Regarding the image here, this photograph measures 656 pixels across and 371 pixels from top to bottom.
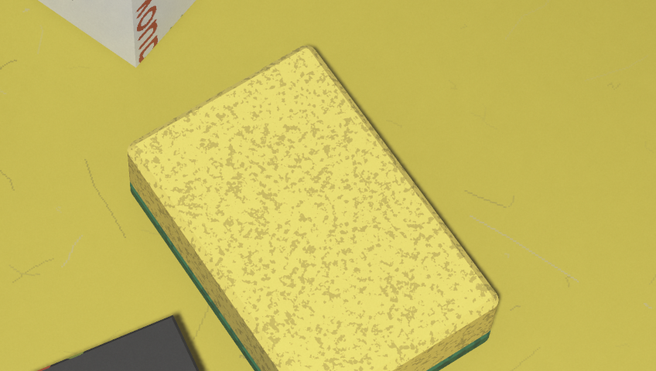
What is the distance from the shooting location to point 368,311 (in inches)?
25.61

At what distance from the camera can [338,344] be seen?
646 millimetres

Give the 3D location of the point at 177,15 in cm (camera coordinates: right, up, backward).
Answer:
(-4.3, 4.9, -71.3)

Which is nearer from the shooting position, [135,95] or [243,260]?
[243,260]

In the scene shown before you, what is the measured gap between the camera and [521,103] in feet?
2.329

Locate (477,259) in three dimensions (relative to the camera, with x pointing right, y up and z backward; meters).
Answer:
(0.042, -0.021, -0.688)

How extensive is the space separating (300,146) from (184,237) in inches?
1.59

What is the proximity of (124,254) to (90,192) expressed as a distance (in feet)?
0.070

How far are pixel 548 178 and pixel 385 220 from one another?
6.1cm

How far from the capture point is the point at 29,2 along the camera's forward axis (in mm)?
717

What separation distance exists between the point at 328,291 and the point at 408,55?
94 millimetres

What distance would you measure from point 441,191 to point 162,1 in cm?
9.5

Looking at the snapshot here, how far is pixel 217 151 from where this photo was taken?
66.9 centimetres

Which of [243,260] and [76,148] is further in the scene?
[76,148]

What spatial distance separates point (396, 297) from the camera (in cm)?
65.2

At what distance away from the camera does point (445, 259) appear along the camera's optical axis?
65.8cm

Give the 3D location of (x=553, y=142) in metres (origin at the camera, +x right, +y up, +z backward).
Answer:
(0.064, 0.012, -0.705)

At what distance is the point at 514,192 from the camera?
69.8 cm

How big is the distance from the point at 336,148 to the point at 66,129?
8.2 centimetres

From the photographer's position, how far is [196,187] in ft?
2.178
